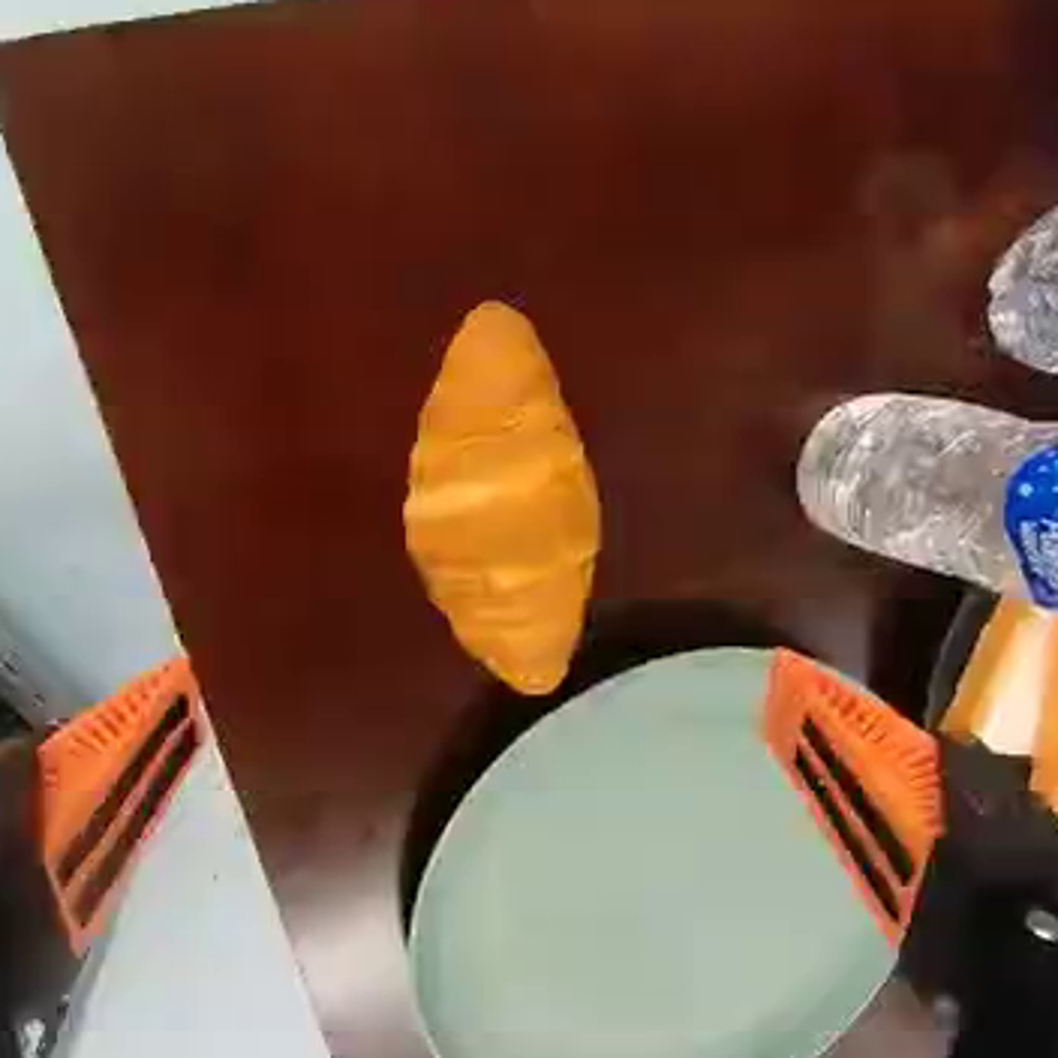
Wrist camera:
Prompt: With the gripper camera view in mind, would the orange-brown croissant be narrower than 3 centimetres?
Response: no

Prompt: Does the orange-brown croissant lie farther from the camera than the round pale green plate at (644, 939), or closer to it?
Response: closer

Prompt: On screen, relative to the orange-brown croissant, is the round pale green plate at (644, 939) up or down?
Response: down

